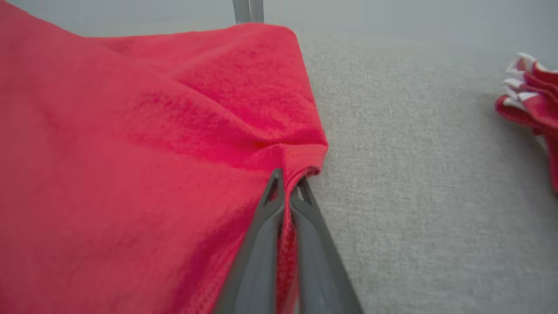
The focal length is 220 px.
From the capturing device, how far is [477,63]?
224 mm

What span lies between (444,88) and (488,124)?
0.047 metres

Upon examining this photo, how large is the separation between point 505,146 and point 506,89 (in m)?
0.043

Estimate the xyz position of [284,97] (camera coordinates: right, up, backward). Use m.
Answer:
(0.005, 0.037, -0.139)

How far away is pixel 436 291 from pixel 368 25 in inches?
22.15

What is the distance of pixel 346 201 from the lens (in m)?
0.122

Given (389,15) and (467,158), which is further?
(389,15)

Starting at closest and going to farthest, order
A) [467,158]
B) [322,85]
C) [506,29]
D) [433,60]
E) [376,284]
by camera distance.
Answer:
[376,284] → [467,158] → [322,85] → [433,60] → [506,29]

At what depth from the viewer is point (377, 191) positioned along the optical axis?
4.96 inches

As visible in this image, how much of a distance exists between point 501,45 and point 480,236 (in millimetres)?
641

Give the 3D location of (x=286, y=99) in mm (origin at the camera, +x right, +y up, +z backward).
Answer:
(6, 35, -138)

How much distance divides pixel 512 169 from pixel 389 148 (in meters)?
0.084

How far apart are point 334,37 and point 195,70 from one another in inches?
7.14

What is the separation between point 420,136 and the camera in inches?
5.99

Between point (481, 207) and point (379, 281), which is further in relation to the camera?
point (481, 207)

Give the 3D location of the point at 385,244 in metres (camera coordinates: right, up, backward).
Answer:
(0.055, -0.046, -0.109)

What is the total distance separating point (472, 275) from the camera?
10.1 cm

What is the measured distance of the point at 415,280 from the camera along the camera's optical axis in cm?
10.0

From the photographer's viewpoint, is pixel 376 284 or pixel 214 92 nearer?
pixel 376 284

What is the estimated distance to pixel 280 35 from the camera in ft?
0.498

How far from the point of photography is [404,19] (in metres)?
0.479

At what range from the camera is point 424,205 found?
0.400ft

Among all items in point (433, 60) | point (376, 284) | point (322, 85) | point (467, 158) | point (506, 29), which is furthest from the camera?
point (506, 29)
